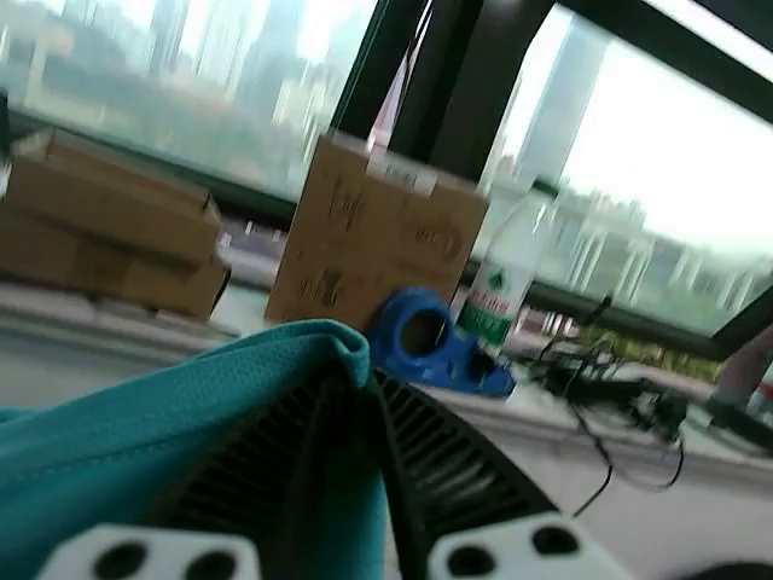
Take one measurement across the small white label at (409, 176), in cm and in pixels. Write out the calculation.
True span ≈ 6.9 cm
Edges: (369, 160), (434, 186)
Span in the image = √((434 − 369)² + (186 − 160)²) = 70 px
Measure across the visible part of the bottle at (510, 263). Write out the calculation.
True span ≈ 5.9 cm
Edges: (486, 253), (534, 274)
Span in the image = √((534 − 486)² + (274 − 253)²) = 52 px
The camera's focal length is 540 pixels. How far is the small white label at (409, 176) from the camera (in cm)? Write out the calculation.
Depth = focal length × true span / span in the image = 540 × 6.9 / 70 = 53.2 cm
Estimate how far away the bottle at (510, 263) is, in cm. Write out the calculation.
Depth = focal length × true span / span in the image = 540 × 5.9 / 52 = 61.3 cm
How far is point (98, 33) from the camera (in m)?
0.66
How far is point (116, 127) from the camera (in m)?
0.70
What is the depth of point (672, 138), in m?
0.88
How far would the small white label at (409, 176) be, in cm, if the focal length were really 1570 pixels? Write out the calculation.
Depth = focal length × true span / span in the image = 1570 × 6.9 / 70 = 154.8 cm
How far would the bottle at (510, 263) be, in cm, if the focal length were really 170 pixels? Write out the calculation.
Depth = focal length × true span / span in the image = 170 × 5.9 / 52 = 19.3 cm
